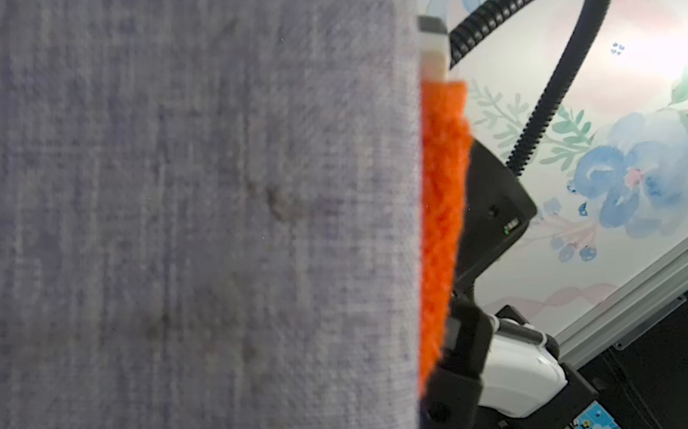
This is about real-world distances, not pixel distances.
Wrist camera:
Q: How far are the spot at pixel (113,361) and the spot at pixel (393,113) from each other? A rough figure will do.
A: 44 millimetres.
Q: When you look at this picture and think about how far things are from the camera, which would you say is nearer, the spot at pixel (393,113) or the spot at pixel (602,180)?
A: The spot at pixel (393,113).
Q: i need the depth for the case at pixel (192,232)
A rough figure will do.
A: 59 millimetres.
Q: camera to the spot at pixel (364,258) distance pls
A rough figure will do.
A: 68 millimetres.
Q: Depth of the spot at pixel (275,82) from the viewer? A rough figure will do.
A: 62 millimetres.
